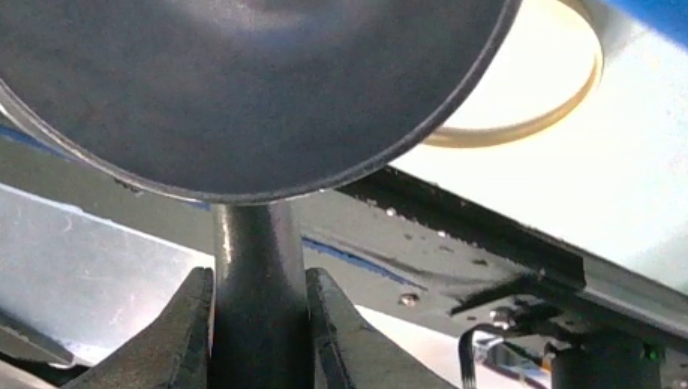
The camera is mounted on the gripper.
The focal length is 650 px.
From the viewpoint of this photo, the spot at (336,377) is 85 mm away.
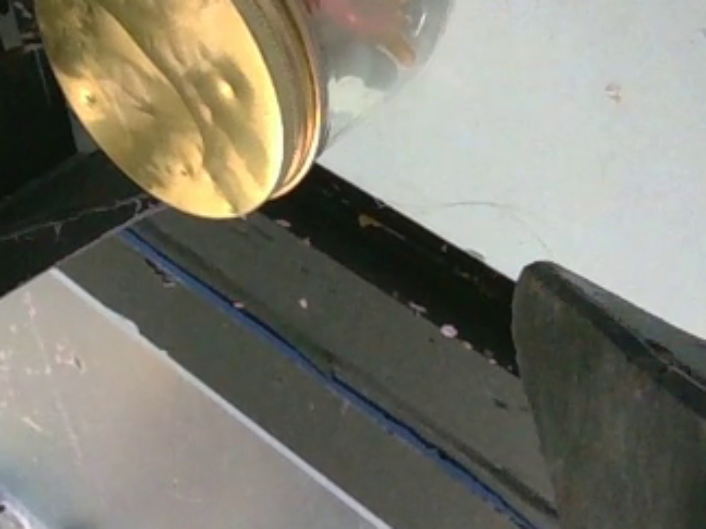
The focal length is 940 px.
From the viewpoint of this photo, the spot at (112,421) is 510 mm away.
